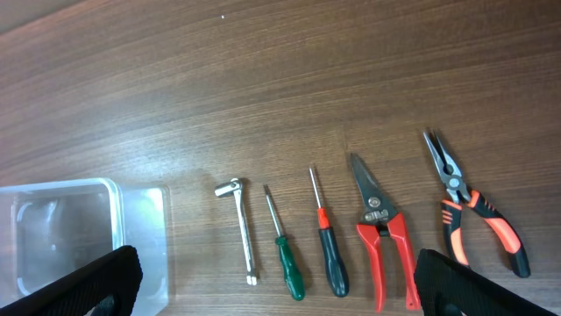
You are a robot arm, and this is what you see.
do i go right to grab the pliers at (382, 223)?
yep
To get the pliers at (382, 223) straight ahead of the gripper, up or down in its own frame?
down
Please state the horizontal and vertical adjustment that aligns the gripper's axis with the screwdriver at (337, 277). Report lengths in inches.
right 2.5 inches / down 6.9 inches
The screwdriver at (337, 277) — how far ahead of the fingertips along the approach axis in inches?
6.1 inches
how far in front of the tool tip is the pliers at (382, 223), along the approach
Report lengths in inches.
7.0 inches
